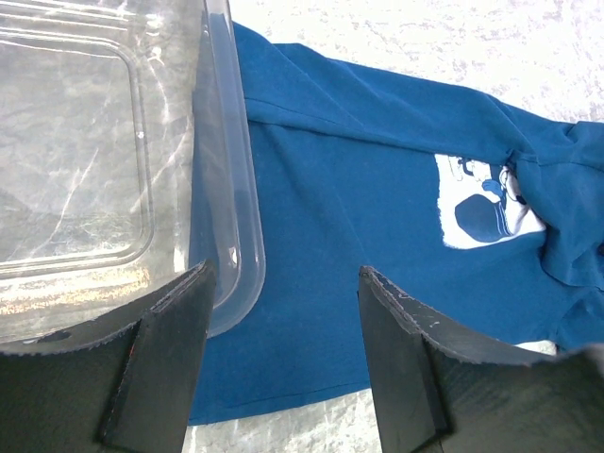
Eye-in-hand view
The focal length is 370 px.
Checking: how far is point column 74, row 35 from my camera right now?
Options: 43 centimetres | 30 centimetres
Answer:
30 centimetres
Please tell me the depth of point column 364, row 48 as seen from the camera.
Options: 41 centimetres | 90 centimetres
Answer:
41 centimetres
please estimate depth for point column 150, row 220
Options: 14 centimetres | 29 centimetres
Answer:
29 centimetres
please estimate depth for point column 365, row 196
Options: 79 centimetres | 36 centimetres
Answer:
36 centimetres
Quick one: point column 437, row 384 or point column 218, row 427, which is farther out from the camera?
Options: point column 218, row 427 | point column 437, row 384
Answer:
point column 218, row 427
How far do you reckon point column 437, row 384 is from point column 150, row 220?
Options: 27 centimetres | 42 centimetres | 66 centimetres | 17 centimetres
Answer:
27 centimetres
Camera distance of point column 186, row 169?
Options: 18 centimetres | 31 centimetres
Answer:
31 centimetres
